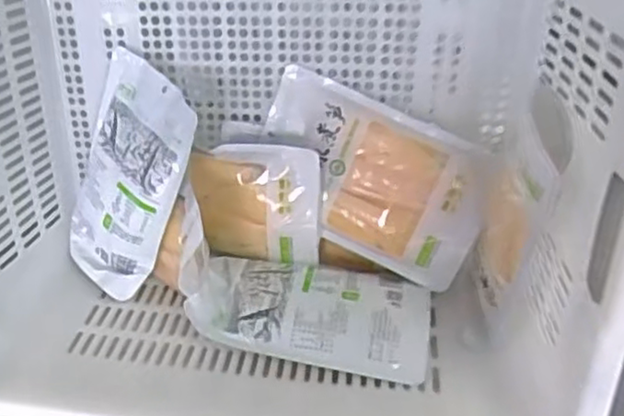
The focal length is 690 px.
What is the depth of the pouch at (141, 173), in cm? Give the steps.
Opposite edges: (159, 71), (103, 291)
Physical size ≈ 25.6 cm
Apparent size = sqrt((159 - 103)^2 + (291 - 71)^2) = 227 px
Depth = focal length * physical size / apparent size = 690 * 25.6 / 227 = 77.8 cm
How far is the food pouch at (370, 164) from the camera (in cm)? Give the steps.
Opposite edges: (262, 127), (480, 229)
Physical size ≈ 25.6 cm
Apparent size = sqrt((480 - 262)^2 + (229 - 127)^2) = 241 px
Depth = focal length * physical size / apparent size = 690 * 25.6 / 241 = 73.3 cm
